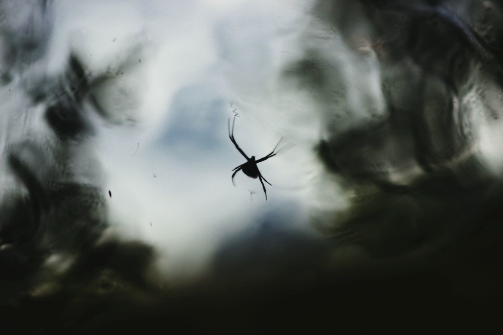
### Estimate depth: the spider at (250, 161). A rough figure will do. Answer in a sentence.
That's 27 centimeters.

